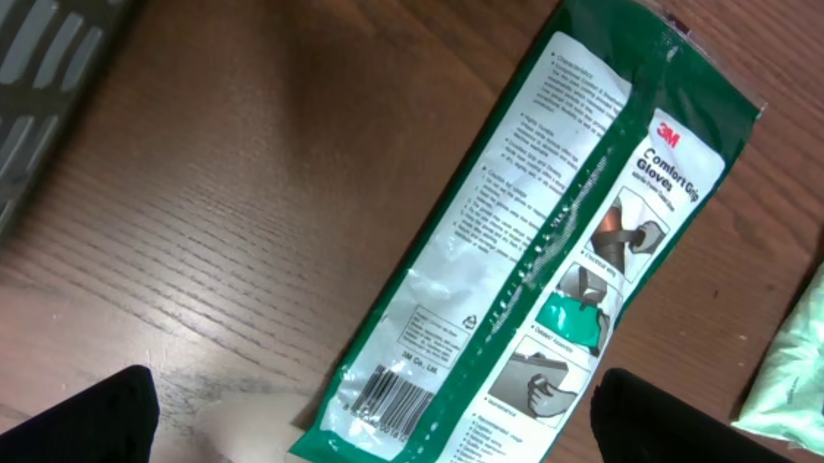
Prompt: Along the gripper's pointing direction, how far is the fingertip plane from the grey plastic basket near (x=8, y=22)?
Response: 52 millimeters

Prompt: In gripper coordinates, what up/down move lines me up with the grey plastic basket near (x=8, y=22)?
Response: up by 66 millimeters

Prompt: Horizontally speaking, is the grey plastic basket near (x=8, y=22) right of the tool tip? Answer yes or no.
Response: no

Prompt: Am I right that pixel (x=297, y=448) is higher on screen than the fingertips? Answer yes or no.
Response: no

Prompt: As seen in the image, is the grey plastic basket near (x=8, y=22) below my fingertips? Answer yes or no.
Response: no

